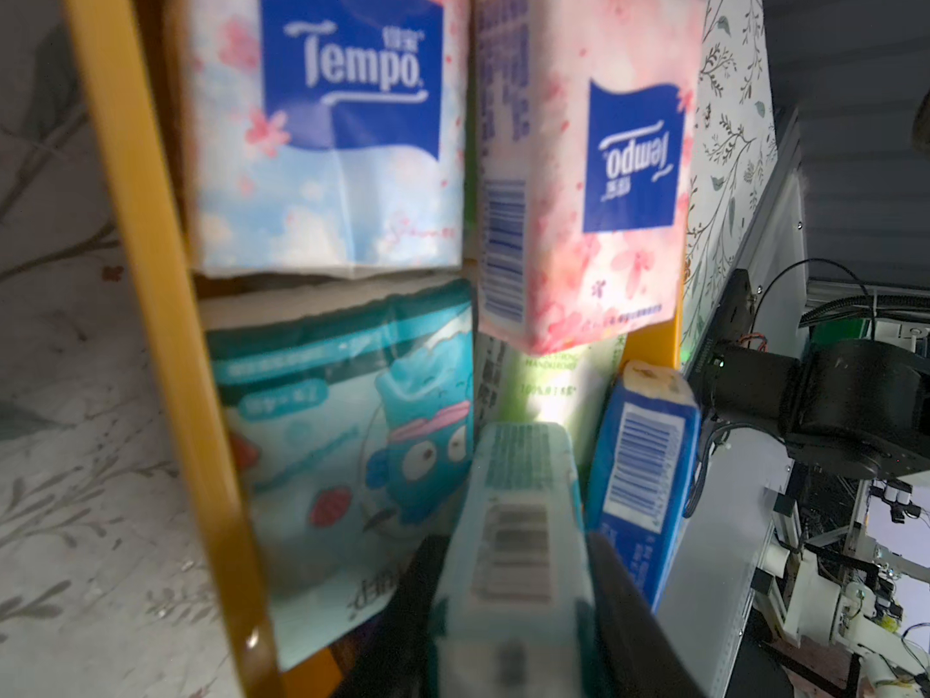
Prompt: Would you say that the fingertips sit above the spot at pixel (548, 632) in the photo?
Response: Yes.

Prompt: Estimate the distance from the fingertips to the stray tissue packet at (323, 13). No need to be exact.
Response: 10 centimeters.

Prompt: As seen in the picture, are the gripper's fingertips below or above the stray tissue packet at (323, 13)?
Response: Below.

